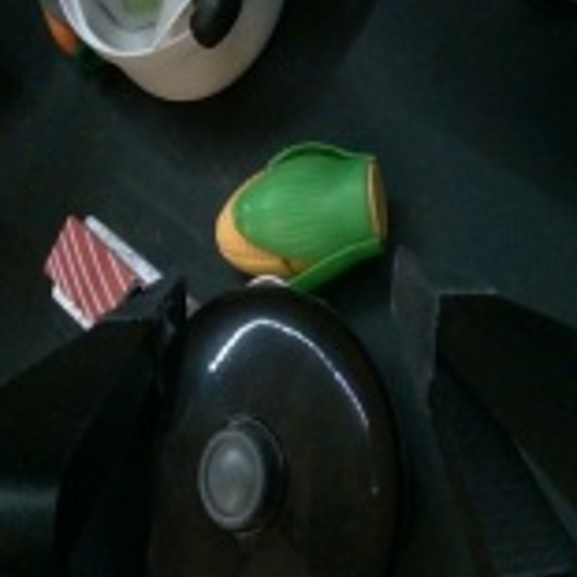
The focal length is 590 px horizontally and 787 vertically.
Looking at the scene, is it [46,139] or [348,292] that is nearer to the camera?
[348,292]

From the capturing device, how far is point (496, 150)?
26.7 cm

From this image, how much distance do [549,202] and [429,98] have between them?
6.5 cm

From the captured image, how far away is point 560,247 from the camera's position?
0.827 ft

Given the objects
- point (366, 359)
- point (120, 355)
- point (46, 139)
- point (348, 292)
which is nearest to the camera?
point (120, 355)

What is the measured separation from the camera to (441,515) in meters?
0.249

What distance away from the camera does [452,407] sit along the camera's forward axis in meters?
0.124

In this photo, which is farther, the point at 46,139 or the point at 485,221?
the point at 46,139

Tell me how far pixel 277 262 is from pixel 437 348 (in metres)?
0.141

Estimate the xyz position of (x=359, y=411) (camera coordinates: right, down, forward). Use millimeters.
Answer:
(26, 34, 225)

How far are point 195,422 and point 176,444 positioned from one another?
0.010 metres

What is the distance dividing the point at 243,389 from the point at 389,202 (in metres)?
0.098

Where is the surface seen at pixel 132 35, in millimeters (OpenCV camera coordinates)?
(-87, -105, 312)

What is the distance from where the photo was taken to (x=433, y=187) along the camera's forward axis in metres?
0.273

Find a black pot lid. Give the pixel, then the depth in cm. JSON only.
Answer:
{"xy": [269, 459], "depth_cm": 21.9}

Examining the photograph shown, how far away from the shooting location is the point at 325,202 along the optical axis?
25.1 centimetres

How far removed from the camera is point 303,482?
225 millimetres

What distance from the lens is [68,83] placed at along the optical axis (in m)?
0.356
